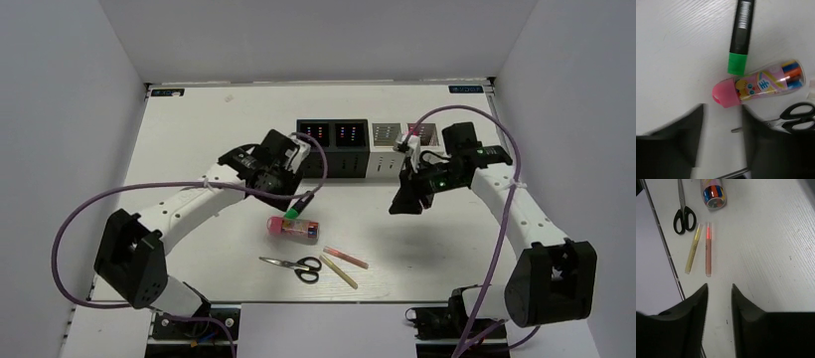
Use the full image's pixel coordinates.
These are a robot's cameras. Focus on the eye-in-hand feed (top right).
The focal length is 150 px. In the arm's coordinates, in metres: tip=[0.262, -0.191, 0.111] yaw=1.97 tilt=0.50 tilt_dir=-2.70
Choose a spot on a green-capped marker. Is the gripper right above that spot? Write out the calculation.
Green-capped marker: at (739, 33)
Going straight down, the gripper lands at: (725, 83)
Gap right in the picture ≈ 0.020 m
Gap up in the picture ≈ 0.069 m
Picture right, in the arm's axes = (cos(yaw), sin(yaw)) = (cos(1.97), sin(1.97)) = (-0.389, 0.921)
Picture up, in the arm's axes = (-sin(yaw), cos(yaw)) = (-0.921, -0.389)
Move = gap right × picture right + gap up × picture up = 0.020 × (-0.389, 0.921) + 0.069 × (-0.921, -0.389) = (-0.071, -0.008) m
Goal = tip + move = (0.262, -0.191) + (-0.071, -0.008) = (0.191, -0.199) m
Distance to move = √((-0.071)² + (-0.008)²) = 0.071 m
Lined up (within 0.02 m)? 0.071 ≥ 0.02, so no
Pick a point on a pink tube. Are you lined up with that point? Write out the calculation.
Pink tube: at (760, 85)
Going straight down, the gripper lands at: (725, 83)
Gap right in the picture ≈ 0.049 m
Gap up in the picture ≈ 0.002 m
Picture right, in the arm's axes = (cos(yaw), sin(yaw)) = (cos(1.97), sin(1.97)) = (-0.389, 0.921)
Picture up, in the arm's axes = (-sin(yaw), cos(yaw)) = (-0.921, -0.389)
Move = gap right × picture right + gap up × picture up = 0.049 × (-0.389, 0.921) + 0.002 × (-0.921, -0.389) = (-0.021, 0.044) m
Goal = tip + move = (0.262, -0.191) + (-0.021, 0.044) = (0.241, -0.147) m
Distance to move = √((-0.021)² + 0.044²) = 0.049 m
Lined up (within 0.02 m)? 0.049 ≥ 0.02, so no
